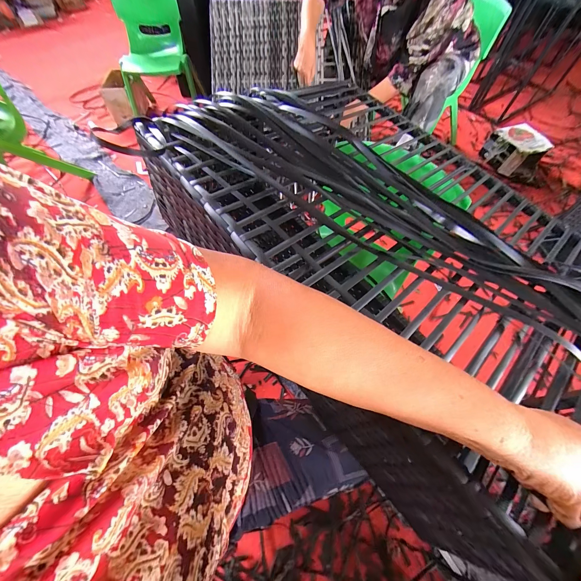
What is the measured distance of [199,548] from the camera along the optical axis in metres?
0.209

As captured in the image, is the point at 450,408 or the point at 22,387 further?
the point at 450,408

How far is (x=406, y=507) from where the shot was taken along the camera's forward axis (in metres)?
0.319

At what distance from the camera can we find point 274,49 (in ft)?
3.463

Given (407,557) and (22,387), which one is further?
(407,557)

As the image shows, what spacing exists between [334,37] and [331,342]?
4.366 ft

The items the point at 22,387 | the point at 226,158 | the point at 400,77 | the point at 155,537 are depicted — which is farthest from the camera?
the point at 400,77

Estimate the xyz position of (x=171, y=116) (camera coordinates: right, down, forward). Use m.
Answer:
(-0.178, -0.261, 0.398)

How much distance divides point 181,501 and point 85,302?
0.573 ft

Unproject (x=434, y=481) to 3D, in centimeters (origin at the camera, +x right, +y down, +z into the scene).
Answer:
(13.4, 17.8, 24.7)

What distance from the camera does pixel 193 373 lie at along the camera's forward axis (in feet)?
0.968

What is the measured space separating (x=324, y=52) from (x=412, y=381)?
1355 millimetres

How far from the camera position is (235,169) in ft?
1.220

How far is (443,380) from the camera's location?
19.5 centimetres

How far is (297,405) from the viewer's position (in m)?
0.453

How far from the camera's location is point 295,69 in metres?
1.022

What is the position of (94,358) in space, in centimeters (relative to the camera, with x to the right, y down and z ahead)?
(-12.3, 4.2, 16.6)

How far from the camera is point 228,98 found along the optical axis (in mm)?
412

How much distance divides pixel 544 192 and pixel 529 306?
4.330ft

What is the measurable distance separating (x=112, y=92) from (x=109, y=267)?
1748 millimetres

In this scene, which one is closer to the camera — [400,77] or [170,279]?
[170,279]

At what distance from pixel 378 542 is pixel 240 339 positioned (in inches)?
28.42

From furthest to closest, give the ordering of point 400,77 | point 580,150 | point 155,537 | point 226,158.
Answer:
point 580,150
point 400,77
point 226,158
point 155,537
